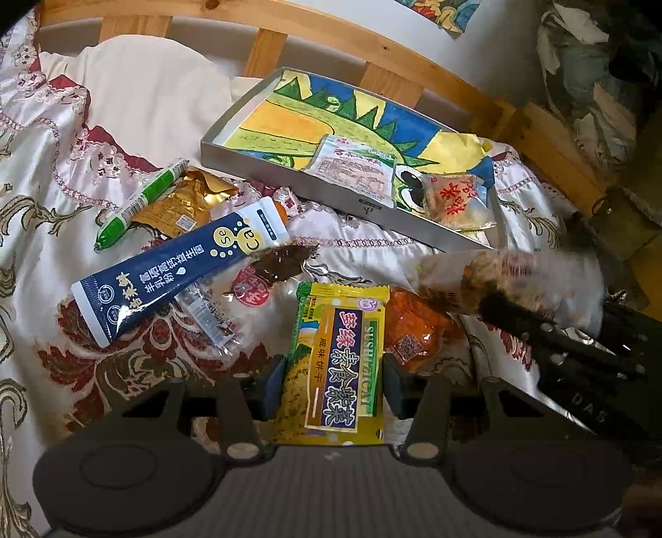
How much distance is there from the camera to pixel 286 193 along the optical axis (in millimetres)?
295

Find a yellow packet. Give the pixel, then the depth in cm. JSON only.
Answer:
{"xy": [341, 363], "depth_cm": 14.6}

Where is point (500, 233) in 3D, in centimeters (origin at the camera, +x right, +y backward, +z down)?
(20.3, -33.0, -6.5)

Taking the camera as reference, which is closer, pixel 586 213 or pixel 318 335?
pixel 318 335

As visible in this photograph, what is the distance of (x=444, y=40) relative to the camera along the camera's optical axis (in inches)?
16.98

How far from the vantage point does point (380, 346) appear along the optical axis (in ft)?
0.505

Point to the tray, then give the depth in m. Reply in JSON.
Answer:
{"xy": [289, 175], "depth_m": 0.282}

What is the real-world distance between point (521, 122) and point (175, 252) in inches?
27.33

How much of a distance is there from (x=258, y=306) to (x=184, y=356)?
0.064 meters

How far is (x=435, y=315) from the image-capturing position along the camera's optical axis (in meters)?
0.205

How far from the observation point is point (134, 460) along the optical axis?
47mm

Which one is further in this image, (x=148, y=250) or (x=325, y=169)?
(x=325, y=169)

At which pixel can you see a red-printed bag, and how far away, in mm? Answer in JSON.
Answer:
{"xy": [453, 200], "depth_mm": 310}

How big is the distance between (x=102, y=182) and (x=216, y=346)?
0.662 ft

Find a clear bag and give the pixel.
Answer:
(509,281)

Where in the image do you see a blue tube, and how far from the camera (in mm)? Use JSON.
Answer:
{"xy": [173, 275], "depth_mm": 186}

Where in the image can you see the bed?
[49,173]

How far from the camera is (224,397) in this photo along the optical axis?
0.083 m

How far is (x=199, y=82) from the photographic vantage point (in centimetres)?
33.3

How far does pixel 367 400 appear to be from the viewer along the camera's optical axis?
133 millimetres

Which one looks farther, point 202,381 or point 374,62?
point 374,62

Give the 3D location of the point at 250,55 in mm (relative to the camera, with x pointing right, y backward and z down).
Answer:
(-127, -358, -354)

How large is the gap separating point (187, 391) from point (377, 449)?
61 millimetres
